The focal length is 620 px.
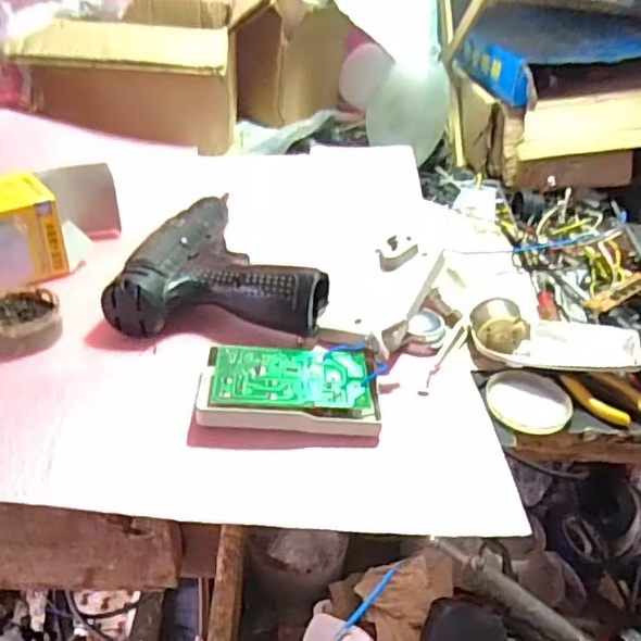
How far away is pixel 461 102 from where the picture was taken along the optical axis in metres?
0.756

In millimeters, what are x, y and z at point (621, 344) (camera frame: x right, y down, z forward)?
(213, 17, 438)

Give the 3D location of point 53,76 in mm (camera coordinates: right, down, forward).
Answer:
(-267, -244, 622)

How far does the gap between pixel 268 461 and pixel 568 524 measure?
291 millimetres

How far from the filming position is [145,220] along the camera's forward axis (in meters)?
0.582

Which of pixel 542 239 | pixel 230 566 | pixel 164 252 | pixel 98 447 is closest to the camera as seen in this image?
pixel 98 447

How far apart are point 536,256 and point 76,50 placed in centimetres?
46.6

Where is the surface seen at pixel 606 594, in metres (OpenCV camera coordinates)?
(0.221, 0.212, 0.480)

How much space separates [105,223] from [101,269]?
2.47 inches

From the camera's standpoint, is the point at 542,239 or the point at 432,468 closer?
the point at 432,468

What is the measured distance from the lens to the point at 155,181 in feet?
1.994

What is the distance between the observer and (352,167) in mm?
638

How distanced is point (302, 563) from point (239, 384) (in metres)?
0.167

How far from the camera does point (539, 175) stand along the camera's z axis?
65.0cm

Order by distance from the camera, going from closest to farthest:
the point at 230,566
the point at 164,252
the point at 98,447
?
the point at 98,447
the point at 230,566
the point at 164,252

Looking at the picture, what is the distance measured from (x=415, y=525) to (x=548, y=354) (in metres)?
0.177

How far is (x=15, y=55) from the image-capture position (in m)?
0.581

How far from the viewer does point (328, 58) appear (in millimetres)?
739

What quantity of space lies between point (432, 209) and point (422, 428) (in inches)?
11.09

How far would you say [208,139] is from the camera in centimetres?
69.3

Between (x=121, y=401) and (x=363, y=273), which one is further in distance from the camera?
(x=363, y=273)

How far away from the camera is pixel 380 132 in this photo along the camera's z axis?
2.294 feet

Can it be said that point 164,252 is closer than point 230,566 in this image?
No
